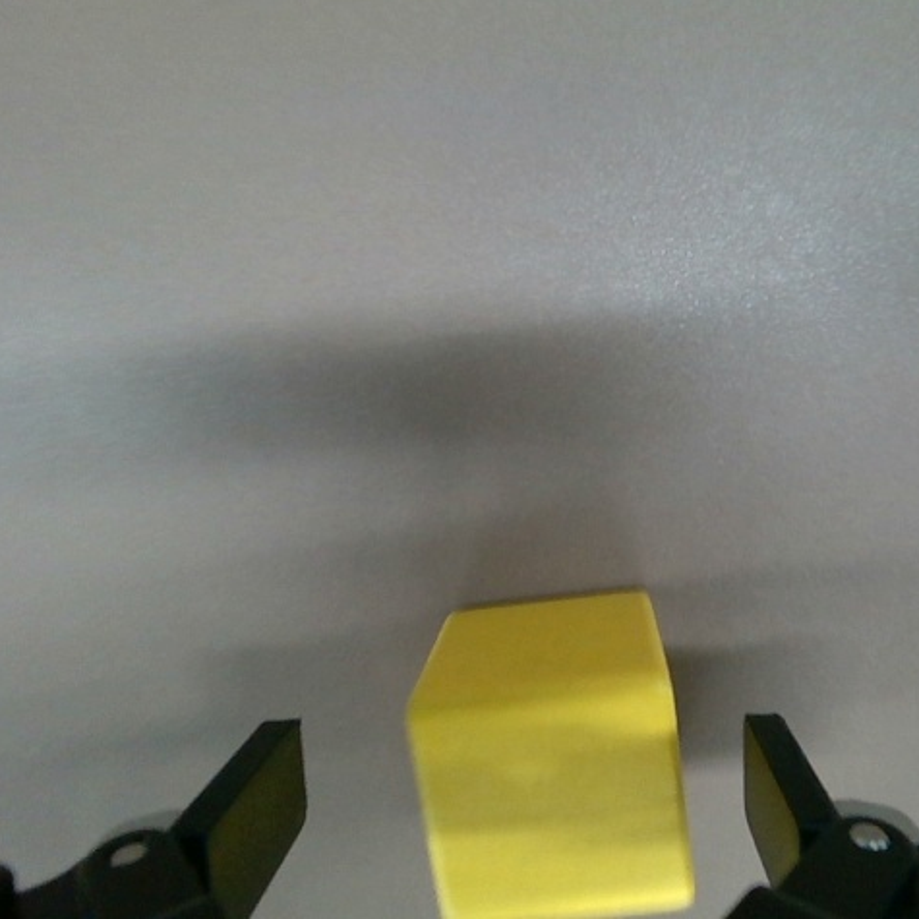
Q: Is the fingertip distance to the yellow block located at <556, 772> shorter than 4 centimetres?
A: yes
